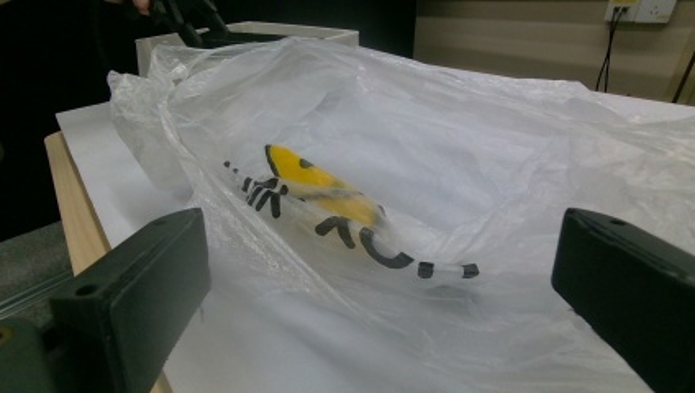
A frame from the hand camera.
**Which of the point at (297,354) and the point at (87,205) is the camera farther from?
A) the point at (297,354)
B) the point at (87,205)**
B)

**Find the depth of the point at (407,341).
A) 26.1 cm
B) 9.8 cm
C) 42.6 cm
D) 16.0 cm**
D)

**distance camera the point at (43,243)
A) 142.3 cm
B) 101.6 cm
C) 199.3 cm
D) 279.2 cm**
A)

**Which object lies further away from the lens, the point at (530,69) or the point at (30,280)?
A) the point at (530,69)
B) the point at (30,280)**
A)

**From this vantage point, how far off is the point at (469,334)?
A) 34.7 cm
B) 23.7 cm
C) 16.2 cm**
C)

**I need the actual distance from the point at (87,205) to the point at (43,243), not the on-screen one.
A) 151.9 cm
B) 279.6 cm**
A)

